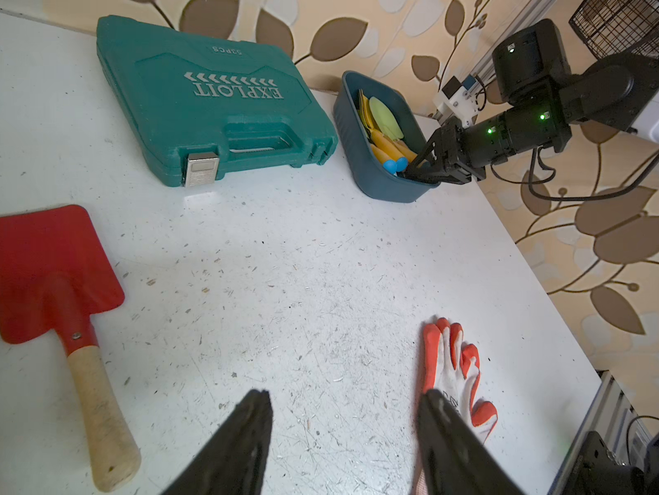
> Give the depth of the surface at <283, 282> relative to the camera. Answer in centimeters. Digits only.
32.1
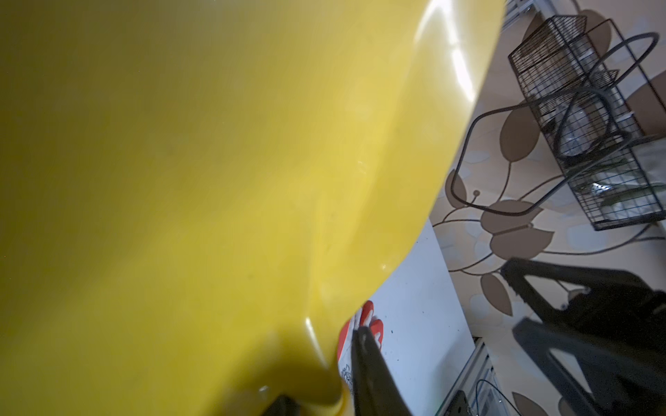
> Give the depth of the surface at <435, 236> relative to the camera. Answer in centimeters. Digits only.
67.6
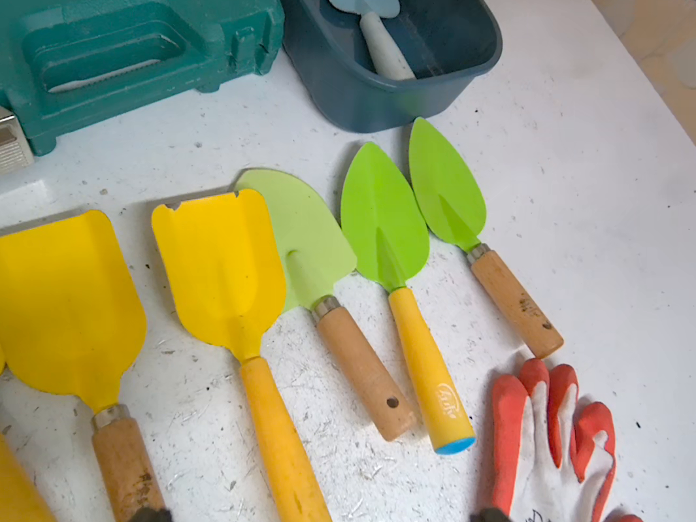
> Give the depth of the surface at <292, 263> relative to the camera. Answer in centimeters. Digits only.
29.7
